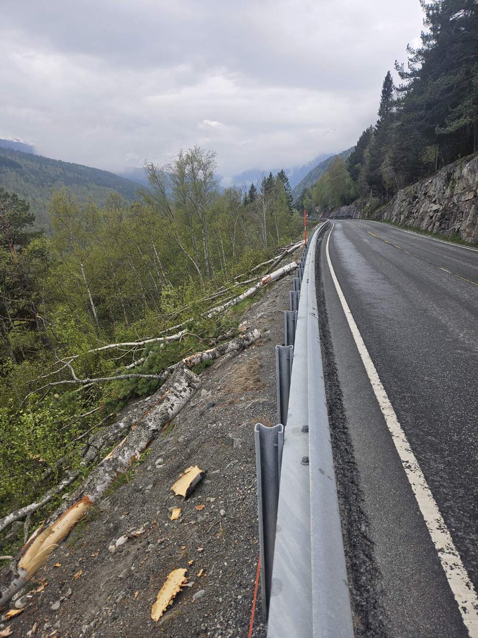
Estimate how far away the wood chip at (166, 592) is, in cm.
222.9
